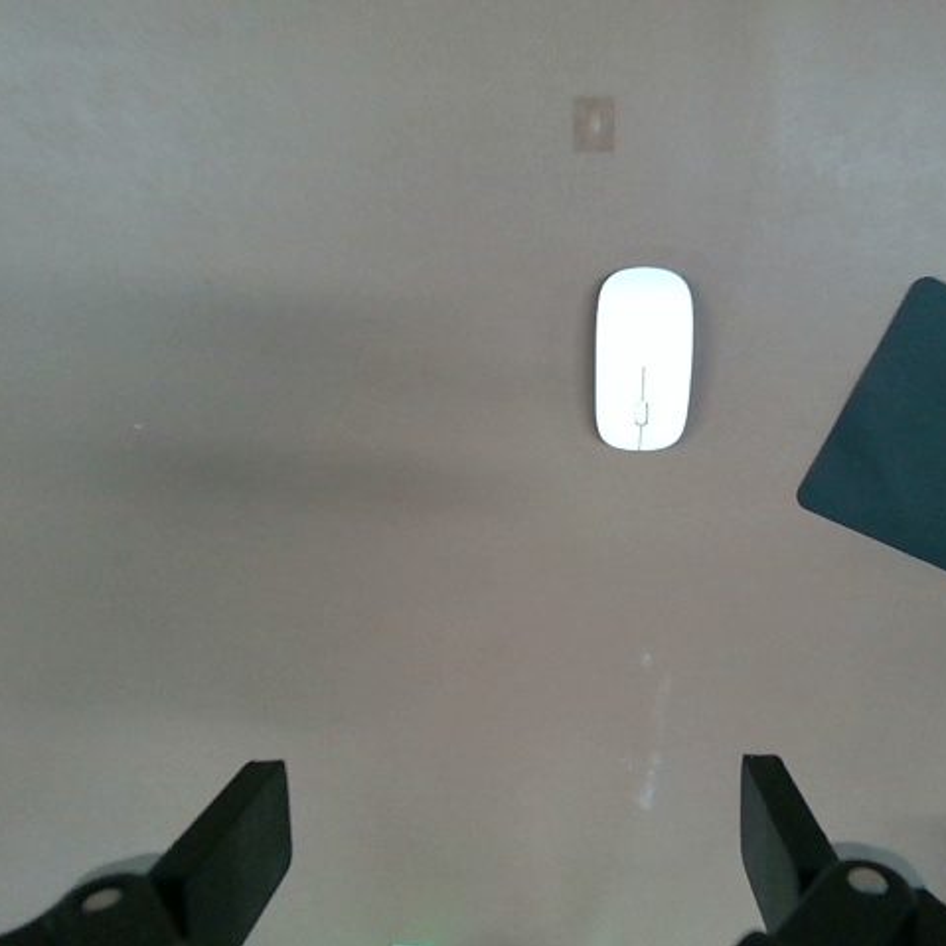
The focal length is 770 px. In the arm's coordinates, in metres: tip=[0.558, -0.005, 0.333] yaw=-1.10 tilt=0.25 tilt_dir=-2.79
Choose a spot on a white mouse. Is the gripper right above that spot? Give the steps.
White mouse: at (646, 301)
Where the gripper would land: (566, 403)
Error right in the picture: about 0.049 m
Error up in the picture: about 0.065 m
Picture right, in the arm's axes = (cos(yaw), sin(yaw)) = (cos(-1.10), sin(-1.10)) = (0.454, -0.891)
Picture up, in the arm's axes = (-sin(yaw), cos(yaw)) = (0.891, 0.454)
Move = error right * picture right + error up * picture up = 0.049 * (0.454, -0.891) + 0.065 * (0.891, 0.454) = (0.080, -0.014) m
Goal = tip + move = (0.558, -0.005) + (0.080, -0.014) = (0.638, -0.019) m
Length of the move = sqrt(0.080^2 + (-0.014)^2) = 0.081 m
Lined up (within 0.02 m)? 0.081 >= 0.02, so no
